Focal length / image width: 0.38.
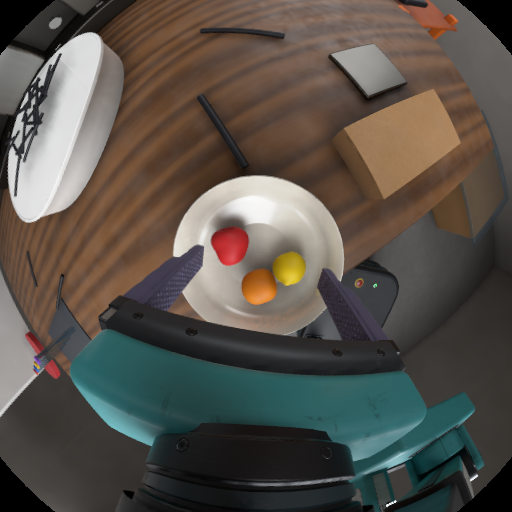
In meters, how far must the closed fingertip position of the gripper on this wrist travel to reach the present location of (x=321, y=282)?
0.065

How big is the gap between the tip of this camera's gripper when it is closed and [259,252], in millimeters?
76

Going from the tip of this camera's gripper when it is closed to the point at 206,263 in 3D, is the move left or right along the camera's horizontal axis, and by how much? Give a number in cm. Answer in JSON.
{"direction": "left", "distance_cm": 8.0}

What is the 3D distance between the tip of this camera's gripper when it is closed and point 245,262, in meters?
0.083

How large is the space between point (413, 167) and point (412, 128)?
2.31 inches

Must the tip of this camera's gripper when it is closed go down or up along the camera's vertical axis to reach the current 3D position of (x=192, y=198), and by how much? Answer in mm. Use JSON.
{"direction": "up", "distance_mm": 97}

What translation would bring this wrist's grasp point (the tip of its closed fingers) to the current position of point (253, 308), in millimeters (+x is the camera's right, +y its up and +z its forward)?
(-11, -70, 90)

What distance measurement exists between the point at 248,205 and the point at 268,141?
9.8 centimetres

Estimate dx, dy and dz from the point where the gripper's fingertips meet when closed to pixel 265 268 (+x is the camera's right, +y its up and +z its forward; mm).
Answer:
(7, -6, 80)

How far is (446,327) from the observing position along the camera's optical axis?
1.118 m

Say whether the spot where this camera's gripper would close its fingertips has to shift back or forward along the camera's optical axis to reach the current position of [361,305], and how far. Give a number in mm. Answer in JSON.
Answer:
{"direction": "back", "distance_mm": 75}

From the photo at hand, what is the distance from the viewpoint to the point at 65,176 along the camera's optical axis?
19.8 centimetres

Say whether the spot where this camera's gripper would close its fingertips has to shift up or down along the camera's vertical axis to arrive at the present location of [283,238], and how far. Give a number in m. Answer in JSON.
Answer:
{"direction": "up", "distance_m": 0.037}

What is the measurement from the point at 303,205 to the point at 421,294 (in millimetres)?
1536

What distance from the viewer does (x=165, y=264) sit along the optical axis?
14.1 cm

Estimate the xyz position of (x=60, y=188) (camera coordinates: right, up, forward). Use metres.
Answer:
(-0.342, 0.118, 0.205)

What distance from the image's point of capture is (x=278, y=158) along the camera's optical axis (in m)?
0.248

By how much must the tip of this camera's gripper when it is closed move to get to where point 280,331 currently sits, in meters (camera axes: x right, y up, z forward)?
(0.029, -0.098, 0.061)

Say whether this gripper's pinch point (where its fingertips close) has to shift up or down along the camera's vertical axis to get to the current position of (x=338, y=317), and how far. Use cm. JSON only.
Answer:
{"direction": "down", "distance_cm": 3.7}

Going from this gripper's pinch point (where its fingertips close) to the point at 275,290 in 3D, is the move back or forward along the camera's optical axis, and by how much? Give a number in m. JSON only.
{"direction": "forward", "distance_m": 0.048}
